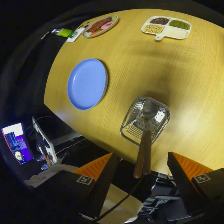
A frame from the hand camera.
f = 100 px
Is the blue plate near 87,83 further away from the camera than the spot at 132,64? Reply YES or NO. YES
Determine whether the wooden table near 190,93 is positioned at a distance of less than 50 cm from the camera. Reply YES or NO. YES
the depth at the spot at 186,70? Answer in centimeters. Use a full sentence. Along the camera's viewing axis, the spot at 186,70 is 20.0 cm out.
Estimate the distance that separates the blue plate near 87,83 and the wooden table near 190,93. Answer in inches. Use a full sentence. The blue plate near 87,83 and the wooden table near 190,93 sit about 13.6 in from each other.
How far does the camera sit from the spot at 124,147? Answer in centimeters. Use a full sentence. In this image, the depth of the spot at 124,147 is roughly 34.0 cm.
